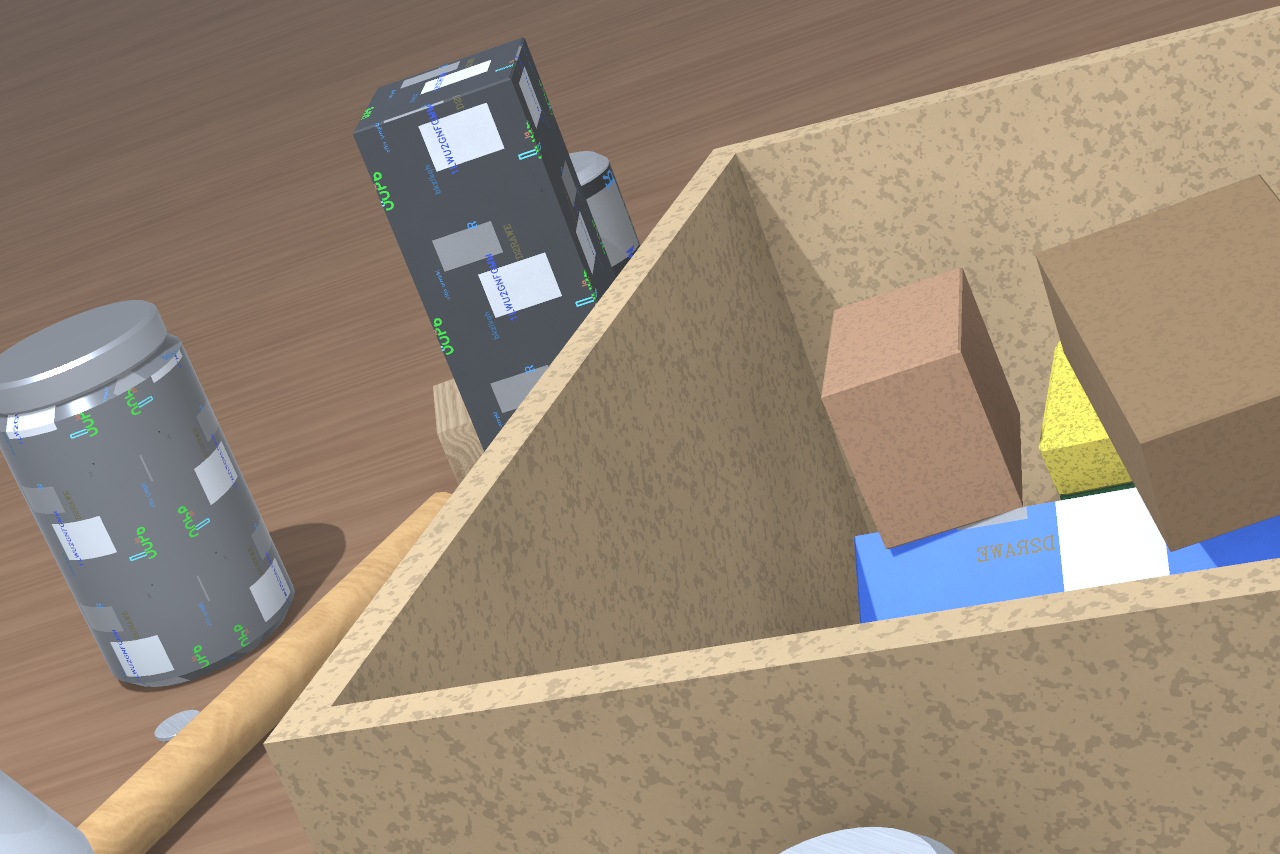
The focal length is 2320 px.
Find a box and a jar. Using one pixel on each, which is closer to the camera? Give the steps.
Box: pixel (923, 409), depth ≈ 73.5 cm
Jar: pixel (139, 495), depth ≈ 97.4 cm
Compare the depths: 73.5 < 97.4
Answer: box
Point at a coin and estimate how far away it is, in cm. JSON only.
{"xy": [174, 725], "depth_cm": 96.8}
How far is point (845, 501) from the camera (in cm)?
86.1
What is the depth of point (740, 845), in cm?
49.1
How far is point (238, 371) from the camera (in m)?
1.418
